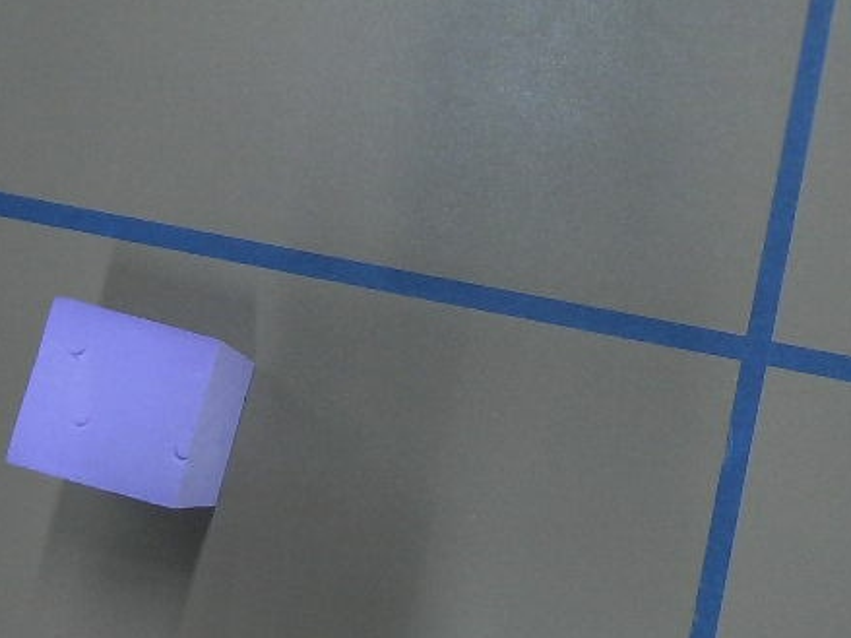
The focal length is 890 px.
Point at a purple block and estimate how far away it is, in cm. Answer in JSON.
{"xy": [130, 410], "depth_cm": 30.8}
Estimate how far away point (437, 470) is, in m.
0.36
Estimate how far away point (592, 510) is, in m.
0.36
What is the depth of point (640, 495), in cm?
35.9
